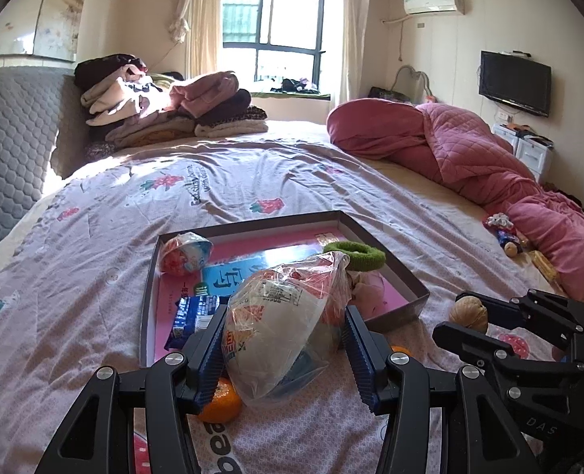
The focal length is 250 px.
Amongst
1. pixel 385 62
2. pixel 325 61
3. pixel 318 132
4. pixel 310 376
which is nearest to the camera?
pixel 310 376

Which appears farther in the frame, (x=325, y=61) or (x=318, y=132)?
(x=325, y=61)

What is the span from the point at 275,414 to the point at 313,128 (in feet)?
4.725

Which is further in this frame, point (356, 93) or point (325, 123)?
point (325, 123)

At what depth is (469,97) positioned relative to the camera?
5.747 feet

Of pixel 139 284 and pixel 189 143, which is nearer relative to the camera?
pixel 139 284

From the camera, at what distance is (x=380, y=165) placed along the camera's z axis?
81.4 centimetres

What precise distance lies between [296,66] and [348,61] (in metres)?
0.950

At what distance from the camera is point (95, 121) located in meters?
0.836

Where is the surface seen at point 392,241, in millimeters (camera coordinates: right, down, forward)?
(173, 6, 405)

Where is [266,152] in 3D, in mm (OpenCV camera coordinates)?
(-83, -281, 794)

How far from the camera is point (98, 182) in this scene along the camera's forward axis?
556 mm

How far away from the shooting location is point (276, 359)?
0.264 ft

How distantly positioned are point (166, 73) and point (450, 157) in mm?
2660

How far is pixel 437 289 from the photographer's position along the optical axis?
0.296 m

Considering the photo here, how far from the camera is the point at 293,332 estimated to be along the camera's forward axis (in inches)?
3.33

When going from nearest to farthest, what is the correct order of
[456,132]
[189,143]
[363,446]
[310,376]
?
[310,376], [363,446], [456,132], [189,143]

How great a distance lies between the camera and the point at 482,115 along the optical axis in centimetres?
167.7

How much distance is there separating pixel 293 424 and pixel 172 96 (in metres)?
1.390

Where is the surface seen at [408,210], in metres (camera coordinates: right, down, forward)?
(0.260, -0.061, 0.511)

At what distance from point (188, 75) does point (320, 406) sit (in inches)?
111.10

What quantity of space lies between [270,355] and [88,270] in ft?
1.189

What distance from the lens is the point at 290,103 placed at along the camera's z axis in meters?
2.683
